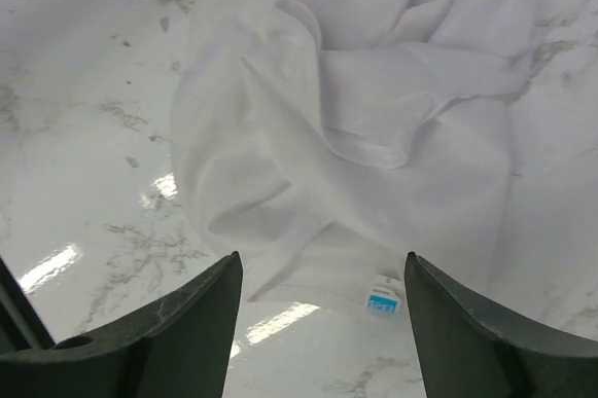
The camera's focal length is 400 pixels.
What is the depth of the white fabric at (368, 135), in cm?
28.7
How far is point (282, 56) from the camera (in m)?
0.277
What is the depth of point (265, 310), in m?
0.303
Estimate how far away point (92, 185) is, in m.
0.309
